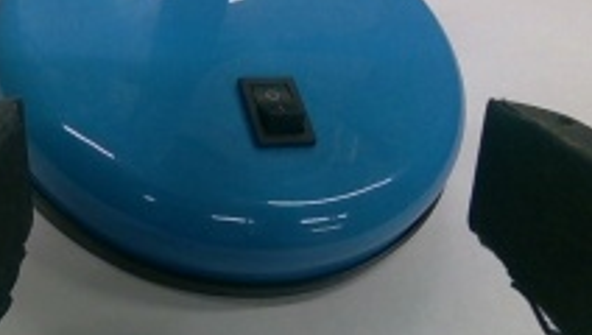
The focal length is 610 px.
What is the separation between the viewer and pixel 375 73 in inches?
6.78

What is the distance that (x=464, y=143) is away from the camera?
0.670ft

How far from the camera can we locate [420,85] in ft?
0.58

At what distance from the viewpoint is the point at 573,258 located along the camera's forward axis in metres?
0.09

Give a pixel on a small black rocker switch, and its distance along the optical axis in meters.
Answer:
(275, 110), 0.149 meters

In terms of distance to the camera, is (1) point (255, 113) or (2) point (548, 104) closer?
(1) point (255, 113)

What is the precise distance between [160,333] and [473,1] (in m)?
0.19

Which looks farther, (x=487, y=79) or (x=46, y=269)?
(x=487, y=79)

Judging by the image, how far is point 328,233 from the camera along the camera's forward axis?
0.475ft

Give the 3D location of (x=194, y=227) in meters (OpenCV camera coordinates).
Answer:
(-0.023, 0.013, 0.135)

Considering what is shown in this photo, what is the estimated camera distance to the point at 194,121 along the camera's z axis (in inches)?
5.65

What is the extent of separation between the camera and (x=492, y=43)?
0.789ft

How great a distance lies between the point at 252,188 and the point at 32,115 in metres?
0.05

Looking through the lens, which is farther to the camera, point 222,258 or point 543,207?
point 222,258

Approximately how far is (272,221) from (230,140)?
0.02 m

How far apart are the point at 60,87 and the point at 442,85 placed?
0.11 metres

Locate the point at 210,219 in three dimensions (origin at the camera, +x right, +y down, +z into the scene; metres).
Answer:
(-0.019, 0.011, 0.135)

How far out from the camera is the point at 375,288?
163mm
